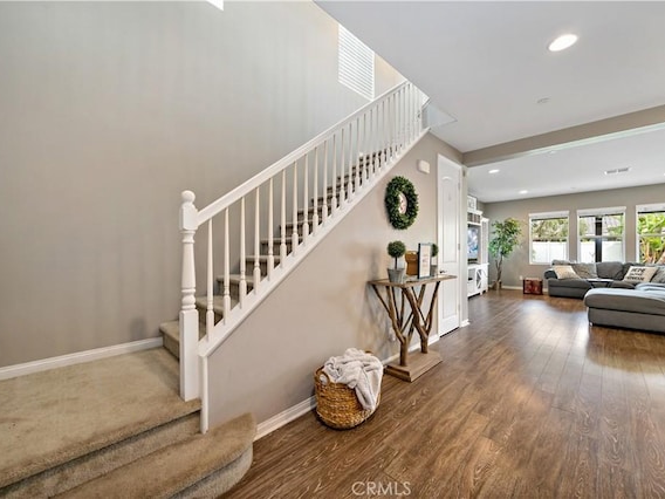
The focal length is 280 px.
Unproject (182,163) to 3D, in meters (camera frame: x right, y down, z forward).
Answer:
(-1.35, -0.77, 2.48)

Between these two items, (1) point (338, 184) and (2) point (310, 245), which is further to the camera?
(1) point (338, 184)

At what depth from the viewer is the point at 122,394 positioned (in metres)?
1.58

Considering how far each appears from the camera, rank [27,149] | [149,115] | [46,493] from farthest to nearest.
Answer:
[149,115]
[27,149]
[46,493]

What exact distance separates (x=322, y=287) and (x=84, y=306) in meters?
1.78

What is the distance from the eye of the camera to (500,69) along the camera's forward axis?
2450 millimetres

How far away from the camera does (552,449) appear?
1.71m

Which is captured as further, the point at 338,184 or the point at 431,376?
the point at 338,184

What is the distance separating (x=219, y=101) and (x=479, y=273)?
714 cm

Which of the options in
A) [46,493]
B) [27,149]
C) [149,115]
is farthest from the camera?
[149,115]

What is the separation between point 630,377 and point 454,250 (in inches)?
85.0

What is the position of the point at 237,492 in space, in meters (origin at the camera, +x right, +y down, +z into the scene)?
(-0.48, 1.23, 1.41)

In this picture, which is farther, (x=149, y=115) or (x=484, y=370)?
(x=484, y=370)

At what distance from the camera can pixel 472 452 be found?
1.68 meters

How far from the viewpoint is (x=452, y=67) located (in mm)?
2441

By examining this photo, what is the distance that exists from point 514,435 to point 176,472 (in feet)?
6.49

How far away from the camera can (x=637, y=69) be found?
2.43m

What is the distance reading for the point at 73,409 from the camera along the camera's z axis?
143 cm

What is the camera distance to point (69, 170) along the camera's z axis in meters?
1.99

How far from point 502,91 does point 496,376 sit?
8.98ft

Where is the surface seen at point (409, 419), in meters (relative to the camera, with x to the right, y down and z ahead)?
(0.54, 1.21, 2.00)

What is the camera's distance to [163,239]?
7.85 feet

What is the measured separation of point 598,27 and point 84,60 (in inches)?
146
